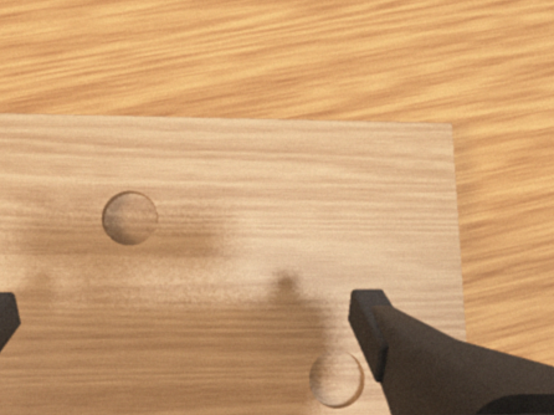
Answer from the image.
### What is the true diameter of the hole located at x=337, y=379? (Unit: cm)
2

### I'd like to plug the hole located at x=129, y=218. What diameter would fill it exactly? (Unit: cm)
2

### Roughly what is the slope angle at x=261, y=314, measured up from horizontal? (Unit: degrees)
0

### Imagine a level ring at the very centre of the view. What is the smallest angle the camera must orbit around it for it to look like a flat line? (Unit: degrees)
75

